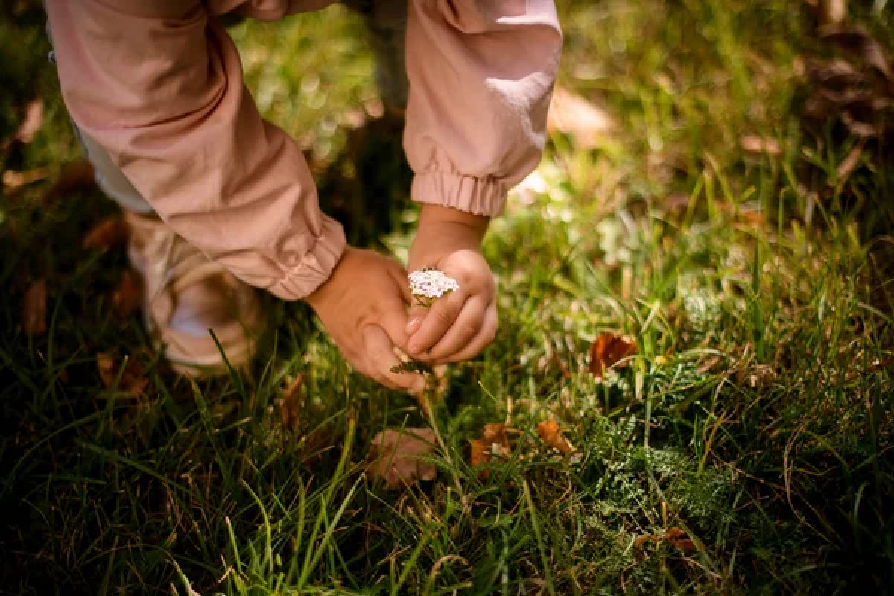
Comparing the white sneaker and pixel (35,76), the more distant object is pixel (35,76).
Taking depth into account, the elasticated cuff at (461,192) and the dry brown leaf at (401,456) are 17.0 cm apart.
The actual distance between pixel (677,474) and the white sneaker at (192,301) is close to 36.8 cm.
The distance from the camera to pixel (787,443) is 65.4 cm.
